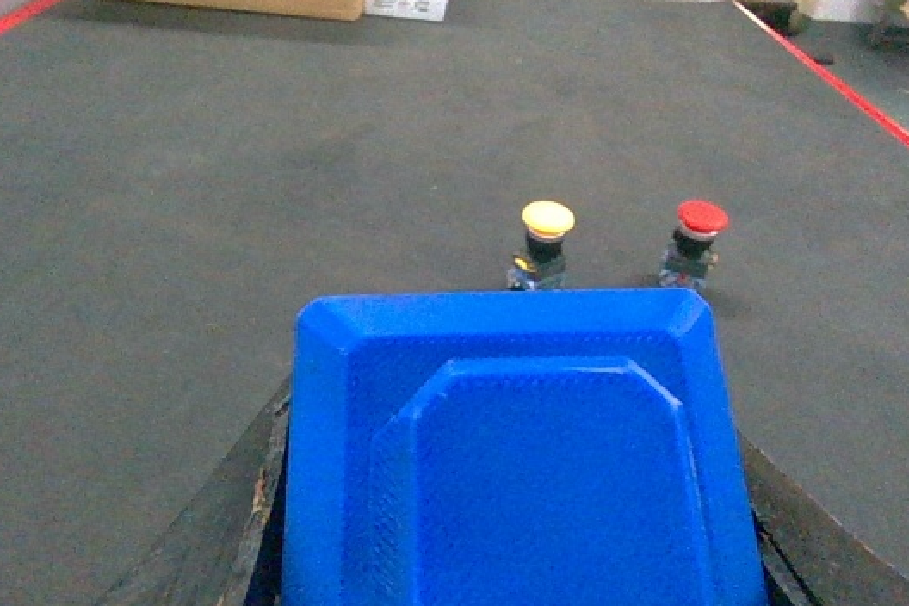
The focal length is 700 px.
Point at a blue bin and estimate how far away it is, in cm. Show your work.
Pixel: (513, 462)
Edges: (290, 462), (739, 462)
Apparent size = 739 - 290 = 449 px
Real size ~ 4.5 cm
Distance = focal length * real size / apparent size = 700 * 4.5 / 449 = 7.0 cm
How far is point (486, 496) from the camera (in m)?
0.065
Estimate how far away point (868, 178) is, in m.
0.829
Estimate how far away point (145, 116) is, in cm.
82.4
